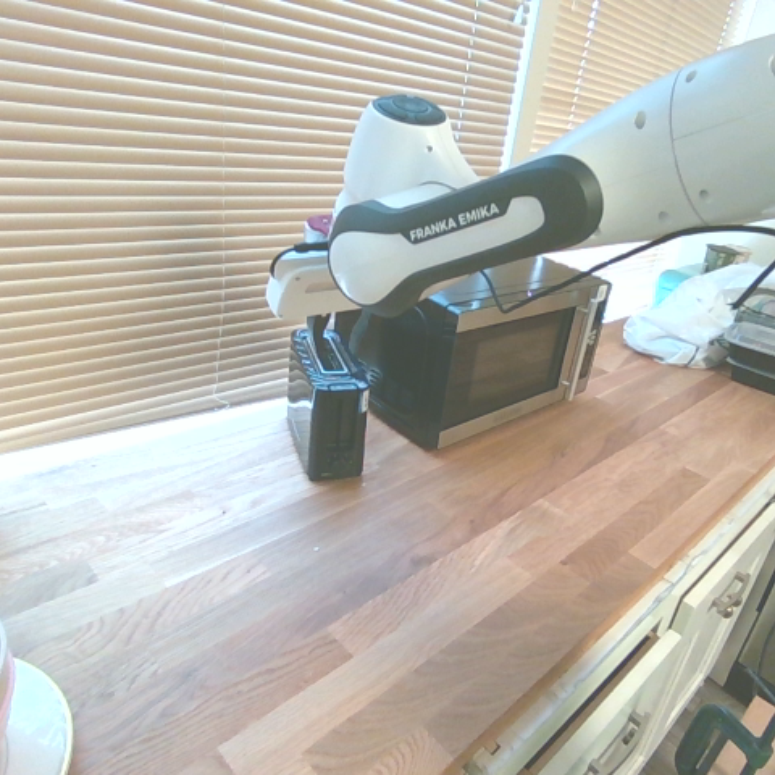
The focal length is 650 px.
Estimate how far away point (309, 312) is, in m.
0.720
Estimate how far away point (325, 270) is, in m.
0.679
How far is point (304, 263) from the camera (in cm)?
66.7
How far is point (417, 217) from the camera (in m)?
0.486
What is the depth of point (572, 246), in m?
0.449
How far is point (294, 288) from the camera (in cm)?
67.7
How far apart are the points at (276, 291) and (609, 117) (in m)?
0.395
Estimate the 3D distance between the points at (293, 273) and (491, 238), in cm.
27.9
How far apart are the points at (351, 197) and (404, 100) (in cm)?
10.2
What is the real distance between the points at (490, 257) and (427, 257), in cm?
5.5
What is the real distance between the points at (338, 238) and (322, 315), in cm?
22.6
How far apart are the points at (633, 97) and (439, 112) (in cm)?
22.3
